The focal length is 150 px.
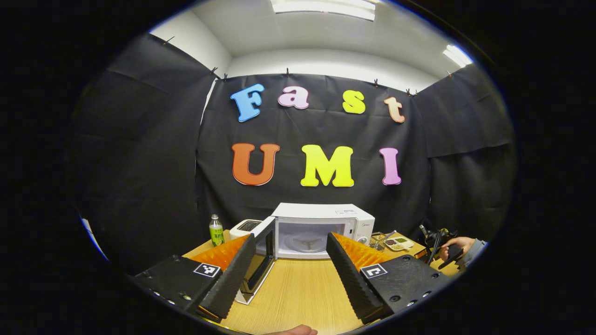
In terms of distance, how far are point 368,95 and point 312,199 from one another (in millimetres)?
1020

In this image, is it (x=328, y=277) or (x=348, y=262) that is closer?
(x=348, y=262)

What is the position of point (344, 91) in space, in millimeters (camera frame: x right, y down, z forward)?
(380, -692, 968)

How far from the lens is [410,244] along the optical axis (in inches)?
19.86

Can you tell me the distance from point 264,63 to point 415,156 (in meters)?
1.904

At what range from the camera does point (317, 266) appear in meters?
0.476

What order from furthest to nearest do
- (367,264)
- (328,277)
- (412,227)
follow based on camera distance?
(412,227)
(328,277)
(367,264)

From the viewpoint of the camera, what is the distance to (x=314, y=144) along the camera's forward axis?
933 millimetres

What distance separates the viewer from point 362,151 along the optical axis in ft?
3.008

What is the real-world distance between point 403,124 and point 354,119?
462 millimetres

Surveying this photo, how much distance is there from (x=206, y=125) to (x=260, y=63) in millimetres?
1152

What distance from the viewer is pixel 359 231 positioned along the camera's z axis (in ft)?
1.552

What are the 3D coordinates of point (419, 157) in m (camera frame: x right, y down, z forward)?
(0.990, -0.105, 0.885)

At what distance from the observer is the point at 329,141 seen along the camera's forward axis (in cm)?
93.4

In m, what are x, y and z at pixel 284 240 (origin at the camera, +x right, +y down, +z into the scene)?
(-0.052, 0.353, 0.581)

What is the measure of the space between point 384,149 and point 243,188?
0.991 m

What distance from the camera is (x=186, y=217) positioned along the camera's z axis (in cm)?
74.3

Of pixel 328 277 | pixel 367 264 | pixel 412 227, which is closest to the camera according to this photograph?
pixel 367 264

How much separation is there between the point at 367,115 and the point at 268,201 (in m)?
0.977

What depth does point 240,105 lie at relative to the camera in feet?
3.133

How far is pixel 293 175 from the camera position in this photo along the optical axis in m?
0.908

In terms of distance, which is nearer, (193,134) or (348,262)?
(348,262)
